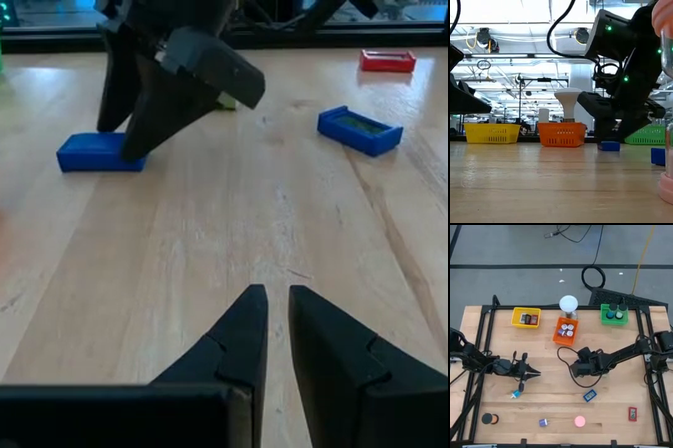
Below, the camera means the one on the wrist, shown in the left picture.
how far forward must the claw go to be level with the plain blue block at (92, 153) 7.7 inches
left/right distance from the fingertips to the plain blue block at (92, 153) 4.6 inches left
